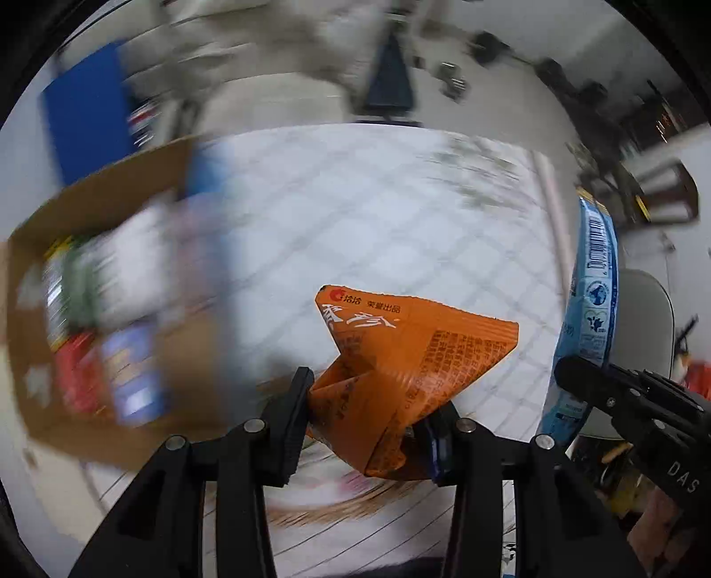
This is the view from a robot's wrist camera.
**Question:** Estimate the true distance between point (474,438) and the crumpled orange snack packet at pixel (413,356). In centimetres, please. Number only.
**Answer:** 3.2

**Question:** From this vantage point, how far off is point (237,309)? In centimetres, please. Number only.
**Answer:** 25.1

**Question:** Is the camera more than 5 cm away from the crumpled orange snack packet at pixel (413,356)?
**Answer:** yes

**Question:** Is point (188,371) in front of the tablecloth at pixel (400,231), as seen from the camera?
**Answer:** yes

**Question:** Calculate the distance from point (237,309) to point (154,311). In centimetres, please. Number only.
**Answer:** 8.5

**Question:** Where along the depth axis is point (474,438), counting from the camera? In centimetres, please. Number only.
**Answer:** 6.9

